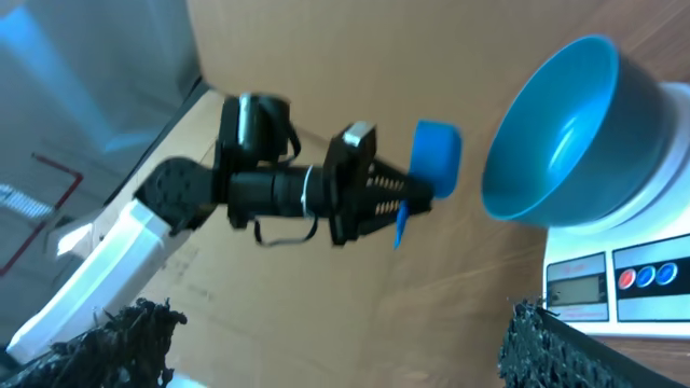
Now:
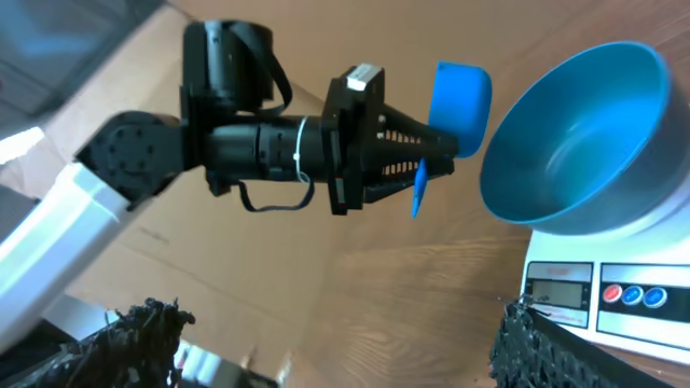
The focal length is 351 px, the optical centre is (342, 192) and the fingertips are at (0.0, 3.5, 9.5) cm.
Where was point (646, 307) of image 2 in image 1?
[660, 286]
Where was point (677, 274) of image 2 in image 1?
[683, 244]
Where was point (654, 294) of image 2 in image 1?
[666, 270]
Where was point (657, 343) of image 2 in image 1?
[679, 320]
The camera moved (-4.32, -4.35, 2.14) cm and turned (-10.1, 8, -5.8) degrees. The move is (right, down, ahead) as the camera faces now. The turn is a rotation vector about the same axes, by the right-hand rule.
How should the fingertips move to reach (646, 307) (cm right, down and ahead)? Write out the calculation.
Match in image 1: (660, 286)
Lens distortion: small
Without the rotation = (660, 286) rotated by (10.1, -8, 5.8) degrees = (565, 241)
Disparity in x = 565 − 646 = -81 px
Pixels from centre = 565 − 342 = 223 px
Depth = (focal length × move right − pixels from centre × move ahead) / disparity = (351 × (-4.32) − 223 × 2.14) / (-81) = (-1516.32 − 477.22) / (-81) = -1993.54 / (-81) = 24.6 cm
Right of the camera ≈ 21.6 cm
Down from the camera ≈ 8.2 cm
From the fingertips = (right, down, depth) − fingertips = (21.6, 8.2, 24.6) − (0.0, 3.5, 9.5) = (21.6, 4.7, 15.1) cm
Is that point where the fingertips would close? no
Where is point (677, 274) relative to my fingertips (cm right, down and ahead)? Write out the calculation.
Match in image 1: (683, 244)
Lens distortion: small
Without the rotation = (683, 244) rotated by (10.1, -8, 5.8) degrees = (591, 207)
Disparity in x = 591 − 677 = -86 px
Pixels from centre = 591 − 342 = 249 px
Depth = (focal length × move right − pixels from centre × move ahead) / disparity = (351 × (-4.32) − 249 × 2.14) / (-86) = (-1516.32 − 532.86) / (-86) = -2049.18 / (-86) = 23.8 cm
Right of the camera ≈ 23.0 cm
Down from the camera ≈ 5.6 cm
From the fingertips = (right, down, depth) − fingertips = (23.0, 5.6, 23.8) − (0.0, 3.5, 9.5) = (23.0, 2.1, 14.3) cm
Is that point where the fingertips would close? no
